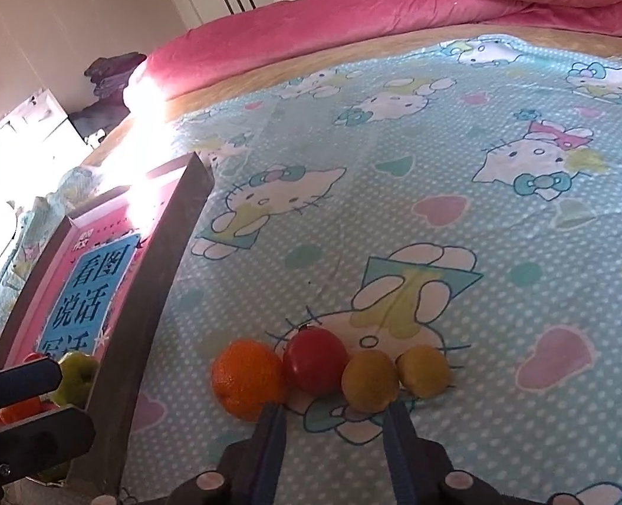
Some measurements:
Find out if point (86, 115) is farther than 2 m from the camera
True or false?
false

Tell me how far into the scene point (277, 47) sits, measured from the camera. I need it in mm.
I'd estimate 641 mm.

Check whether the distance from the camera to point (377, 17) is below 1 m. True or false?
true

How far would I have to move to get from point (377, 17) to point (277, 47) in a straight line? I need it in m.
Close to 0.198 m.

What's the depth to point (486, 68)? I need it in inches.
It's about 13.6 in away.

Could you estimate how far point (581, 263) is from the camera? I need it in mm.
Close to 145 mm.

